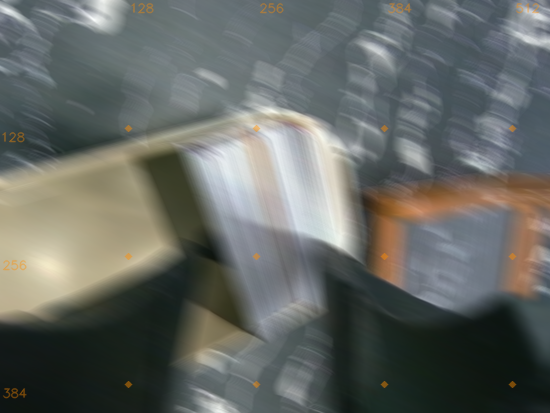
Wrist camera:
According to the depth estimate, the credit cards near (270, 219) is 140 mm from the camera.
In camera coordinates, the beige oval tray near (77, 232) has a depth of 160 mm.
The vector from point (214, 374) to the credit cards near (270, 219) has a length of 127 mm.
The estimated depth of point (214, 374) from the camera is 211 mm.
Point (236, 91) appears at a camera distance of 183 mm.
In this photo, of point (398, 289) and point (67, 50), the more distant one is point (67, 50).
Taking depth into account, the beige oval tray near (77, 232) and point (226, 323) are 83 mm apart.
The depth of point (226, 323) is 167 mm.
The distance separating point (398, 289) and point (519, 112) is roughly 301 mm.
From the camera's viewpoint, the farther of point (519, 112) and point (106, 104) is point (519, 112).
